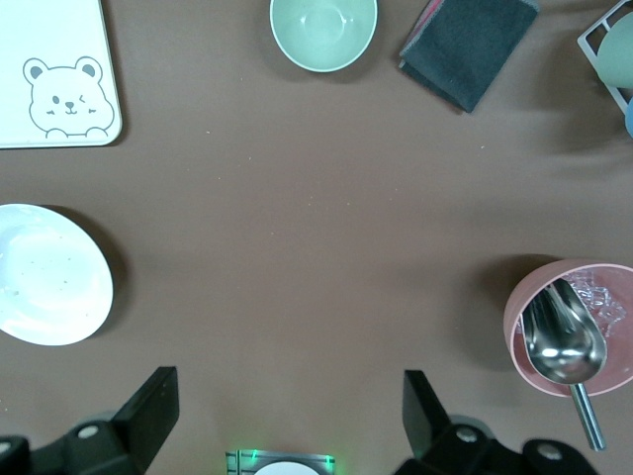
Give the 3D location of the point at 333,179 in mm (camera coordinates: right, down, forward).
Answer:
(20, -83, 534)

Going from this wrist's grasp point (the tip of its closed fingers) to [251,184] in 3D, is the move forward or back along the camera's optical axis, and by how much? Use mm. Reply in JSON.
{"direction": "forward", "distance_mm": 376}

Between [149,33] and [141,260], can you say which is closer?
[149,33]

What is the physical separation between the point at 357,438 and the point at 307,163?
485 mm

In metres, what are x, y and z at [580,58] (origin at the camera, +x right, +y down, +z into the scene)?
(0.330, -0.228, 0.479)

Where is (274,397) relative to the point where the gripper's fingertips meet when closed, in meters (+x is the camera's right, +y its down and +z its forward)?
(-0.065, 0.209, 0.485)

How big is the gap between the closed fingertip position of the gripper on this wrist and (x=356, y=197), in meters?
0.400

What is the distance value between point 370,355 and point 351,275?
14.4 cm

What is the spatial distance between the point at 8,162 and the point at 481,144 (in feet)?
2.166

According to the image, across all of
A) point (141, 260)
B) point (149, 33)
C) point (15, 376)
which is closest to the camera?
point (149, 33)

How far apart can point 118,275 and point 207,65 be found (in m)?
0.339

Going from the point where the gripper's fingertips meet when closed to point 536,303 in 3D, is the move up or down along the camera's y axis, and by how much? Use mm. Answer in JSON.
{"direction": "down", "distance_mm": 31}

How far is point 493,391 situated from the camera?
634mm

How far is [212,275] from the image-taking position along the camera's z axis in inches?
22.96

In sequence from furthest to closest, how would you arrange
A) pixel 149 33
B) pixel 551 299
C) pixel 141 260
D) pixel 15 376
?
pixel 15 376, pixel 141 260, pixel 551 299, pixel 149 33

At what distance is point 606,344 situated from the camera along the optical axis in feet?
1.815

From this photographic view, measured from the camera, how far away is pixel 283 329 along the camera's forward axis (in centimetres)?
60.8

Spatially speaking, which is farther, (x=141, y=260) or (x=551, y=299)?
(x=141, y=260)

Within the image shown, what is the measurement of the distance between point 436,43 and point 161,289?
515 mm

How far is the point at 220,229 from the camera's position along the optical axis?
56.1 cm

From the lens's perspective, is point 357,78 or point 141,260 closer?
point 357,78

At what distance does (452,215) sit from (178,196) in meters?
0.392

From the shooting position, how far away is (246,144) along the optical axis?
0.523m

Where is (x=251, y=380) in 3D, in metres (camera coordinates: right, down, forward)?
(-0.113, 0.237, 0.640)

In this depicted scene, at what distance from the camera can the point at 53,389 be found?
2.152 ft

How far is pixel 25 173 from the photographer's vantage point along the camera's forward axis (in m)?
0.542

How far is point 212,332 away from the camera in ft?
2.013
